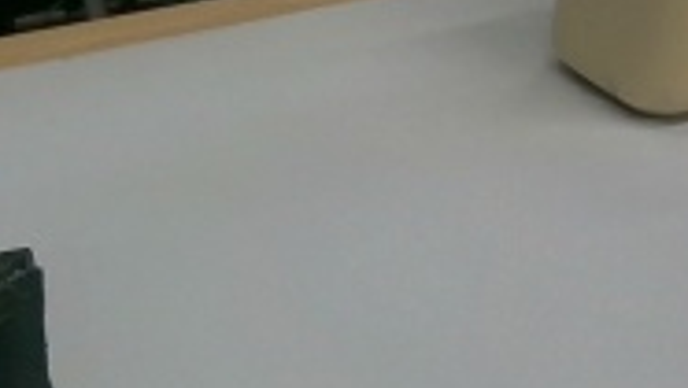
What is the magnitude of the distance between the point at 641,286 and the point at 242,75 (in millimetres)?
209

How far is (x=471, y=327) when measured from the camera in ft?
0.75

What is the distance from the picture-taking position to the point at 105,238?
0.887 ft

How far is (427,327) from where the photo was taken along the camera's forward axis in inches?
8.98

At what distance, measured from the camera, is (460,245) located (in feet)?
0.85

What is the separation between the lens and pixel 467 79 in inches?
14.30

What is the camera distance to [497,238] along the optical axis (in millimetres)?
263

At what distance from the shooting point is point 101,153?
1.043 ft

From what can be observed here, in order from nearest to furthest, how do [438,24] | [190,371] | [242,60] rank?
[190,371] → [242,60] → [438,24]

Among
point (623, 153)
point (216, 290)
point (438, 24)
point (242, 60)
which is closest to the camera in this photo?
point (216, 290)

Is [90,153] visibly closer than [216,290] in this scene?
No

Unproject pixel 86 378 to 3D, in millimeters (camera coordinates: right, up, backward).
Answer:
(-69, -50, -216)

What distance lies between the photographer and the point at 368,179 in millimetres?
296

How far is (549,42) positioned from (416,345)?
0.23m

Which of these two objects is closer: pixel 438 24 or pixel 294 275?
pixel 294 275

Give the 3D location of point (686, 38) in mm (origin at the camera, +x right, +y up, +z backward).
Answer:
(128, 58, -301)

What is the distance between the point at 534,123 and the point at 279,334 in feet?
0.51

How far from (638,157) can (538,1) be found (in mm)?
165

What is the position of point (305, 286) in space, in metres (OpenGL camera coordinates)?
(-0.012, -0.029, -0.246)

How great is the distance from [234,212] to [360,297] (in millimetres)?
64

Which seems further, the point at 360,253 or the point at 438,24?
the point at 438,24

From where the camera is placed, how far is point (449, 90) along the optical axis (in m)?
0.35

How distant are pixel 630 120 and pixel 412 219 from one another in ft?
0.38
